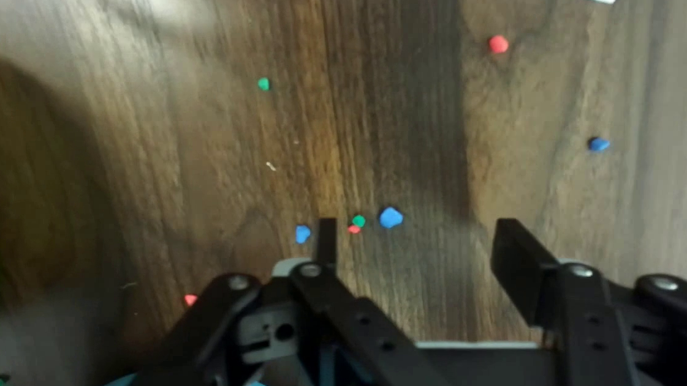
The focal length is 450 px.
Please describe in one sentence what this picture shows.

The picture shows a dark robotic gripper positioned above a brown wood-grain surface on which several small red, green and blue pieces are scattered.

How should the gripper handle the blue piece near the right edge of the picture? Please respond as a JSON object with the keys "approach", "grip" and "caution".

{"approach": "Descend slowly from above with the fingers on either side of the piece.", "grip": "Close the fingertips gently, as the piece is small and may be soft.", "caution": "Avoid pressing the fingertips hard against the surface beneath it."}

Checking: how far is the brown wooden table located at (415, 97) from my camera right now (mm)?

around 167 mm

